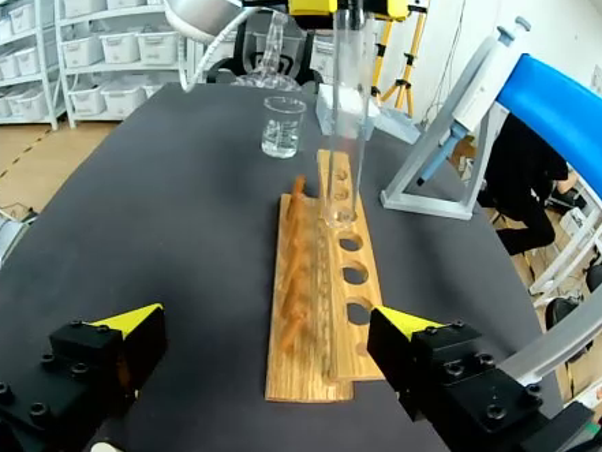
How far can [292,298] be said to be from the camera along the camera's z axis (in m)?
0.219

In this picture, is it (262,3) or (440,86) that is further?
(440,86)

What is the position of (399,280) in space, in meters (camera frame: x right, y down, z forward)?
(0.111, 0.061, 0.307)

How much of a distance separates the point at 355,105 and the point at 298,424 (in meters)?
0.220

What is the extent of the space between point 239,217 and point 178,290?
0.119 metres

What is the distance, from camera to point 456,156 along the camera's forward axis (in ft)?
7.438

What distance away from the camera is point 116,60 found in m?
1.448

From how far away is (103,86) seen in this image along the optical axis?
1.647 m

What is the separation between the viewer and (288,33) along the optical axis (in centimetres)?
137.7

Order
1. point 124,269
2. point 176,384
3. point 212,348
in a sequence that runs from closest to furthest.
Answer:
point 176,384
point 212,348
point 124,269

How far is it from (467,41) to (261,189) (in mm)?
2614

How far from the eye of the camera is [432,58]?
1969 mm

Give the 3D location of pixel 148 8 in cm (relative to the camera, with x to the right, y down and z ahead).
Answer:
(-93.6, -138.3, 124.9)

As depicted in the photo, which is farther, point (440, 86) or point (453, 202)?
point (440, 86)

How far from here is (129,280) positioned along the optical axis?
0.794 ft

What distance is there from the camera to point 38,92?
1502mm

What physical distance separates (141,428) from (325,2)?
28.4cm

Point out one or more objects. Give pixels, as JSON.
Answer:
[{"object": "blue stand", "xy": [591, 122]}]
